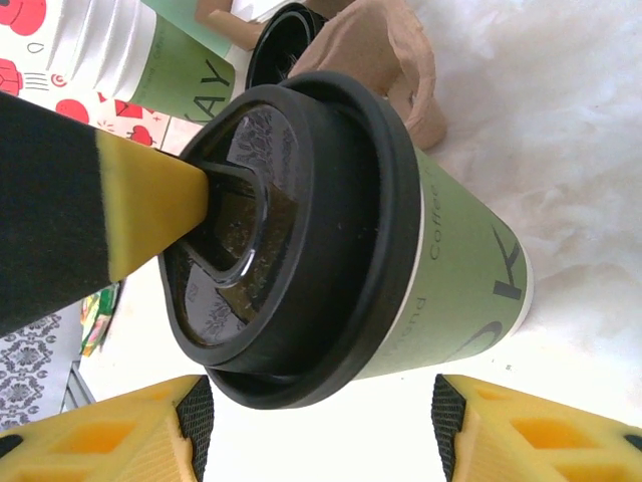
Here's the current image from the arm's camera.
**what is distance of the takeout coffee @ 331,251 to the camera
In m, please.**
0.075

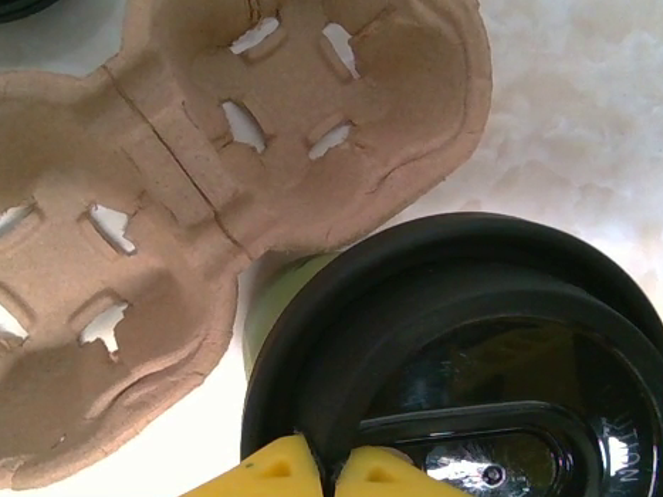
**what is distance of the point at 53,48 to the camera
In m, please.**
0.189

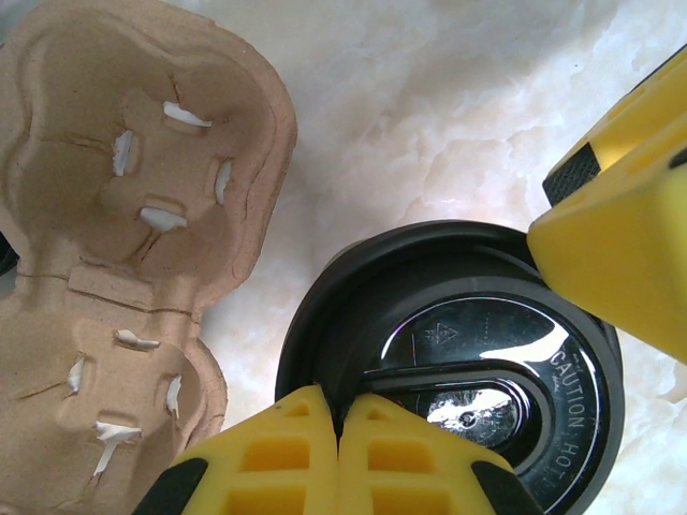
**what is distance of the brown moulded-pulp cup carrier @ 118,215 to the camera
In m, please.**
0.196

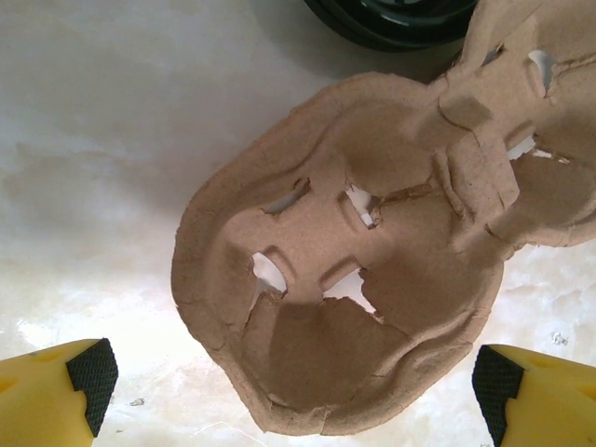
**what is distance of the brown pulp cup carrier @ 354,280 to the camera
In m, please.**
0.164

